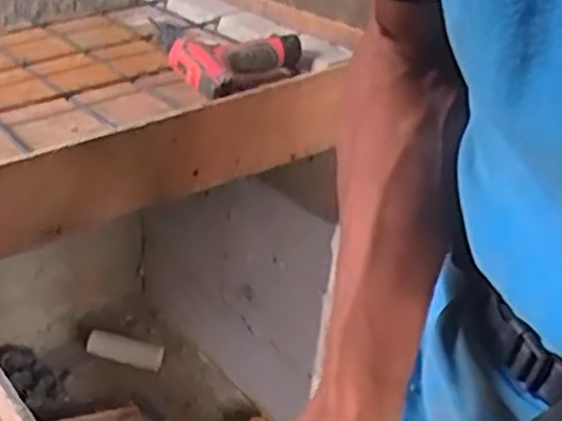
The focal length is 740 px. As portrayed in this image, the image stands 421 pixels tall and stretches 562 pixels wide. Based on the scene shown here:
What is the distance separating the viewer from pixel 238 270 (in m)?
1.56

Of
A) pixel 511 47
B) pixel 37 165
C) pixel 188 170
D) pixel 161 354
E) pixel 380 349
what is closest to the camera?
pixel 511 47

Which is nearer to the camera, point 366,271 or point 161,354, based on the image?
point 366,271

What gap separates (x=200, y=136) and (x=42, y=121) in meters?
0.23

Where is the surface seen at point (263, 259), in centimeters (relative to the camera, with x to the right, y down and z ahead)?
(-3.8, 10.1, 153.5)

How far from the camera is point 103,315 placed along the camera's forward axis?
1793 millimetres

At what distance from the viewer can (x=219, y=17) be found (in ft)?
4.47

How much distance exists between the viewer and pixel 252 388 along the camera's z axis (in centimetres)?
161.8

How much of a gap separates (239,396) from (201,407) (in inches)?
4.59

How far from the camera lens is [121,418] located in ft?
5.14

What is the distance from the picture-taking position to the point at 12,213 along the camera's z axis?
0.80 meters

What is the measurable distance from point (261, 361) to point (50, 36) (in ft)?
2.60

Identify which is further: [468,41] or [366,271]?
[366,271]

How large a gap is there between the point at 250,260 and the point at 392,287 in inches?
45.28

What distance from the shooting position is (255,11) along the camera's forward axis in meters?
1.39

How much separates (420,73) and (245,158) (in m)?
0.59

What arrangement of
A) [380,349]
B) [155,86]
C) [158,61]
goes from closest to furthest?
[380,349] < [155,86] < [158,61]

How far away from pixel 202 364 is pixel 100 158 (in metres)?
1.05

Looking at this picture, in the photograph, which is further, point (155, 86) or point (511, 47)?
point (155, 86)

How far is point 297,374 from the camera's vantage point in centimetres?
158.3

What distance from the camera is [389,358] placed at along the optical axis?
0.39 m

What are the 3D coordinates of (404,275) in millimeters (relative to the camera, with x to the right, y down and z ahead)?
(65, 35, 410)

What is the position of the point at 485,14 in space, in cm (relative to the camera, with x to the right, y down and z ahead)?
(6.7, -6.6, 26.4)
